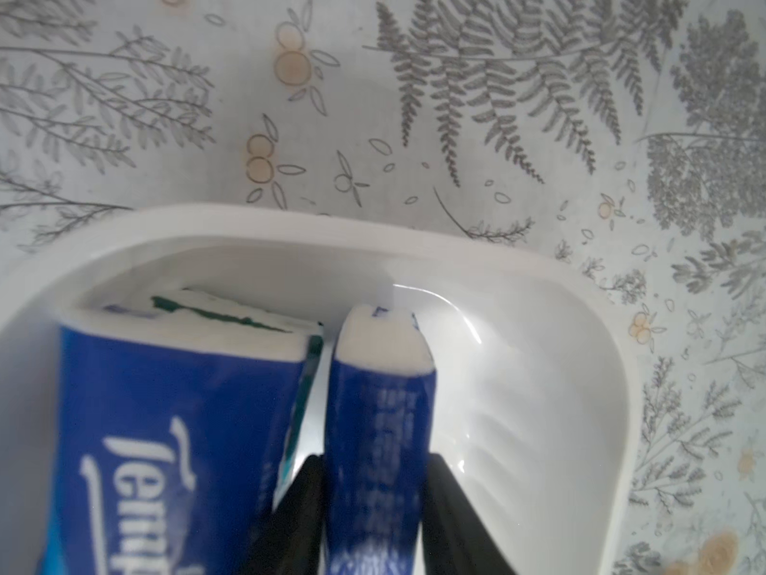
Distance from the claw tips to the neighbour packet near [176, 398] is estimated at 58 millimeters.
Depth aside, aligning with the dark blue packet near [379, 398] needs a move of 1 millimeter to the right and 33 millimeters up.
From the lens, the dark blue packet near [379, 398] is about 74 millimeters away.
